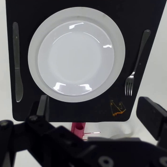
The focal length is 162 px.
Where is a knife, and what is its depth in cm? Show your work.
Position in the image: (17, 60)
Opposite edges: (15, 22), (19, 101)
Apparent size = sqrt((19 - 15)^2 + (101 - 22)^2) = 79 px
Real size ≈ 21.1 cm
Distance = focal length * real size / apparent size = 162 * 21.1 / 79 = 43.3 cm
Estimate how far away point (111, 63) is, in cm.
41.6
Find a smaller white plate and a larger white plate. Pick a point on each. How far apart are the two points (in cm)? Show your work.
Smaller white plate: pixel (74, 58), depth ≈ 40.9 cm
Larger white plate: pixel (100, 20), depth ≈ 36.6 cm
Difference in the image plane ≈ 9.7 cm
Depth difference = 40.9 - 36.6 = 4.3 cm
Distance = sqrt(difference in the image plane^2 + depth difference^2) = sqrt(9.7^2 + 4.3^2) = 10.6 cm
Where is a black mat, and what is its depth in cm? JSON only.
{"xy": [74, 112], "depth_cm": 49.2}
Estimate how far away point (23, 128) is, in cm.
11.4
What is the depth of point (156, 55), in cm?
43.7
